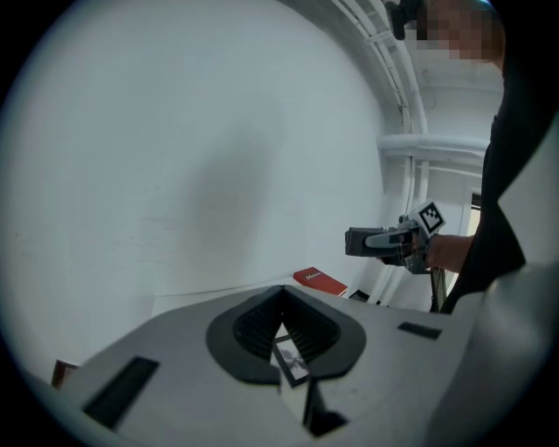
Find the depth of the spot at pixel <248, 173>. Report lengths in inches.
18.2 in, roughly.
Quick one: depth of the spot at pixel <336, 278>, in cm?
It's 110.2 cm away.
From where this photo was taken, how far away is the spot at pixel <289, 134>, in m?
Maybe 0.518 m.
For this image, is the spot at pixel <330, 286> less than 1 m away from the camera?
yes
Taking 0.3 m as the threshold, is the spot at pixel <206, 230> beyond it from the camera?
yes
